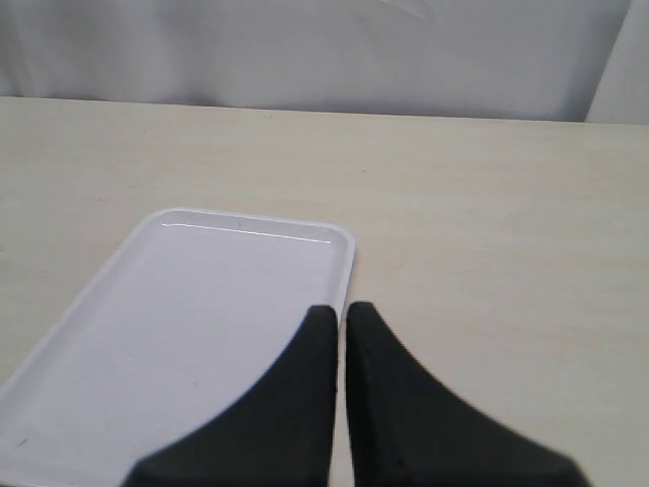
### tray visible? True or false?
true

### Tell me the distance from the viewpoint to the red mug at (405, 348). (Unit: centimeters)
not in view

